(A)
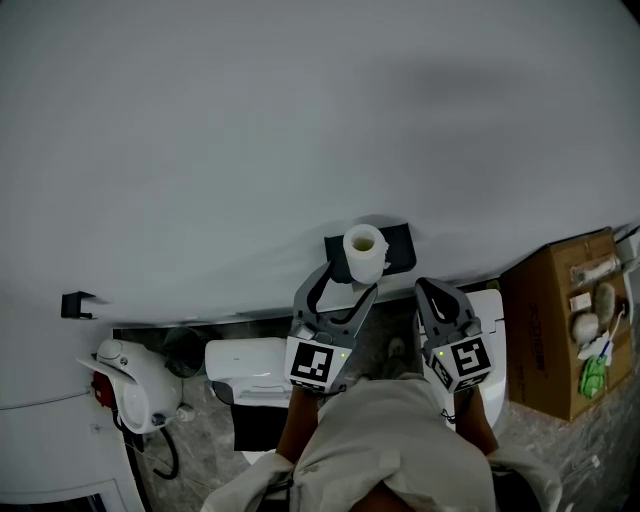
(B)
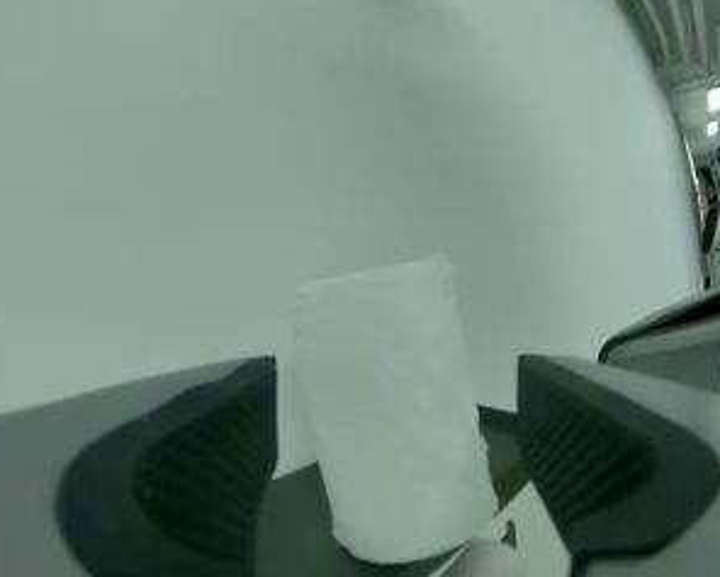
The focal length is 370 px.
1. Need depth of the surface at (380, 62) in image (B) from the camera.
0.252m
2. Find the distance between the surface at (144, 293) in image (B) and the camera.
0.157m
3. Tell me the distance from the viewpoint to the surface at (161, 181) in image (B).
0.160m
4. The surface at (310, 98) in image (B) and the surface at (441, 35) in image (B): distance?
0.204m
